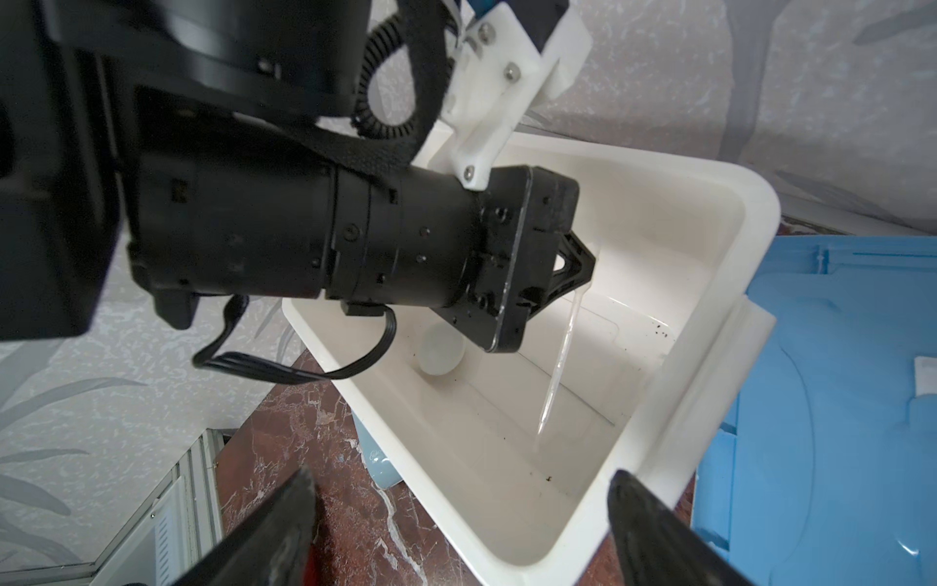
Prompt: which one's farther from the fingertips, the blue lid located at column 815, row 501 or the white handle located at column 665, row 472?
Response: blue lid

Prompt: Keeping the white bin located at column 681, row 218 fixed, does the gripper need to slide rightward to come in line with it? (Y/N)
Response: Y

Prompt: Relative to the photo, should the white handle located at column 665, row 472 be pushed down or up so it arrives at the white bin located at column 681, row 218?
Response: up

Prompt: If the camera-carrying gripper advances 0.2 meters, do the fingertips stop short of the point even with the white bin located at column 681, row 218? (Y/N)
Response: N

